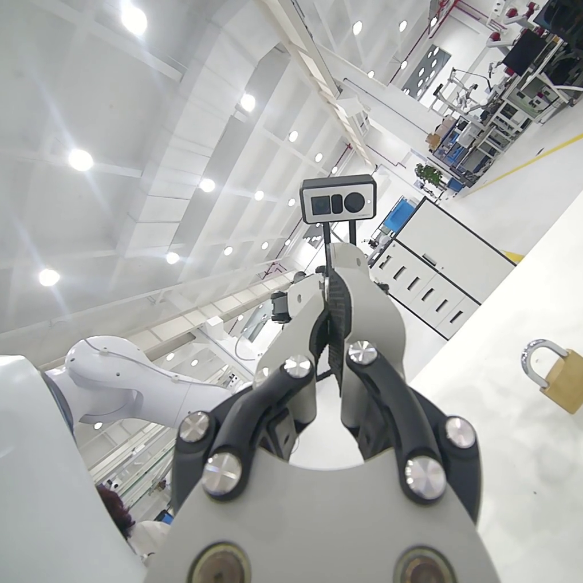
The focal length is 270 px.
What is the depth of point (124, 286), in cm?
379.2
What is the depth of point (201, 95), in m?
2.880
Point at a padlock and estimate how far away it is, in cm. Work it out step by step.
Position in the image: (567, 376)
Opposite edges: (542, 392), (572, 350)
Size in the image = √((572 − 542)² + (392 − 350)²) = 52 px
Actual size ≈ 4.4 cm
Depth = focal length × actual size / size in the image = 270 × 4.4 / 52 = 22.8 cm
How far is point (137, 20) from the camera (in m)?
2.041
